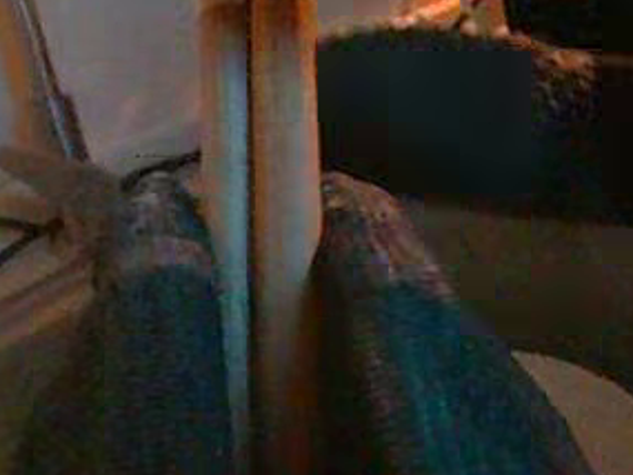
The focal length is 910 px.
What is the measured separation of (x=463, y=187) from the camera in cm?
13.8

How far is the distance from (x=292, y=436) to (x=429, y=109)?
0.221ft

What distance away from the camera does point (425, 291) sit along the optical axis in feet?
0.245

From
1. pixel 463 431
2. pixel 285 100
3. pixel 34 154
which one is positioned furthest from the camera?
pixel 34 154

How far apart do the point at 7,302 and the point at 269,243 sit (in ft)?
1.321

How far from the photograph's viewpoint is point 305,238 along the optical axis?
8.4 centimetres

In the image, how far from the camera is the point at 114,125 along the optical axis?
22.14 inches

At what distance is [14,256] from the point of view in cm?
50.1

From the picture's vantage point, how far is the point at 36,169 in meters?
0.441

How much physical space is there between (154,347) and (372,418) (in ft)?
0.054

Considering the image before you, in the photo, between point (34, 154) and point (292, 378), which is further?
point (34, 154)

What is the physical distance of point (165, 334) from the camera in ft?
0.221

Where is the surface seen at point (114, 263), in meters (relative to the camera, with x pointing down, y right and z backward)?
(0.002, -0.018, -0.078)

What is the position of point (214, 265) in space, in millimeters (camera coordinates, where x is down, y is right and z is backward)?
(3, -9, -82)

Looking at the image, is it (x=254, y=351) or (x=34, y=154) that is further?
(x=34, y=154)

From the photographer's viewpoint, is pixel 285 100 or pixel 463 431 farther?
pixel 285 100

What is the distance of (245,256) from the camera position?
0.085m

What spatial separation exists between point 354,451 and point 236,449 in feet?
0.052

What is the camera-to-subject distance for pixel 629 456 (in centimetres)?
47.2

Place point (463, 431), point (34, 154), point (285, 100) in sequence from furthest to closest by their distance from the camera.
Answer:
point (34, 154) > point (285, 100) > point (463, 431)

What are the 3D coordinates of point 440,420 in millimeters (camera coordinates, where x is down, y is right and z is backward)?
(12, 8, -64)
